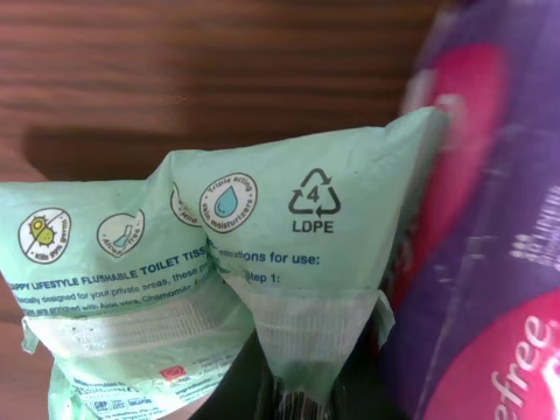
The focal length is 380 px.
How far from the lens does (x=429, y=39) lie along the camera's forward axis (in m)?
0.11

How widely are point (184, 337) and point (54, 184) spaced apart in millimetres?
48

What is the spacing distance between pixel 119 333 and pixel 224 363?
0.087 feet

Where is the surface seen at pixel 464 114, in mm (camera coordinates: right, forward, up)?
(36, 71, 18)

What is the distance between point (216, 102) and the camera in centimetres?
11.4

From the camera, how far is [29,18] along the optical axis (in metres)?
0.11

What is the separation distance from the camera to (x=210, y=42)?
0.11 metres

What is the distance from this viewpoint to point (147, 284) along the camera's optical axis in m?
0.09

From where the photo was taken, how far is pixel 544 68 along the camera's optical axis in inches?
2.45

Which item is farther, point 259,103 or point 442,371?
point 259,103

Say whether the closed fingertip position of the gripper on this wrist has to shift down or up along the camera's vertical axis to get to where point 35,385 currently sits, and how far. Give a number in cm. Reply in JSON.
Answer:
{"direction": "down", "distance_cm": 2.3}

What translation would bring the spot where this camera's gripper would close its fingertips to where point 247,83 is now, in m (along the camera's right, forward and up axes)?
(-0.013, 0.018, 0.072)

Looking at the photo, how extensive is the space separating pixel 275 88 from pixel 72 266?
0.237 feet

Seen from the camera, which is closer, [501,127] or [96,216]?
[501,127]

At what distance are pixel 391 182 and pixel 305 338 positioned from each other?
3.4 centimetres

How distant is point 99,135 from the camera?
4.49 inches

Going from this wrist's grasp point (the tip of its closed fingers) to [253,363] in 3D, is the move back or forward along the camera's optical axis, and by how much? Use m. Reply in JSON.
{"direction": "back", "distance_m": 0.022}

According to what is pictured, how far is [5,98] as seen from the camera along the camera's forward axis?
11.2 cm

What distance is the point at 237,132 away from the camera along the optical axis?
0.377 feet

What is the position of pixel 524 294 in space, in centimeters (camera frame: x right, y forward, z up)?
(4.1, 6.2, -1.4)

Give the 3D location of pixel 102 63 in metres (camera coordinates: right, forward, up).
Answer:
(-0.051, 0.111, 0.042)

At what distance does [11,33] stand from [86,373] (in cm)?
9.6

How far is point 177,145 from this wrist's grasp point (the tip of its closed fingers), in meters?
0.07

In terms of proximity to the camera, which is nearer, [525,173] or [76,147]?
[525,173]

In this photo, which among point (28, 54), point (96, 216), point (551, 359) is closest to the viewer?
point (551, 359)

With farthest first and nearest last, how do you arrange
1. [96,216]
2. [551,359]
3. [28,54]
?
[28,54]
[96,216]
[551,359]

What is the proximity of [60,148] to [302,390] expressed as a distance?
9.7cm
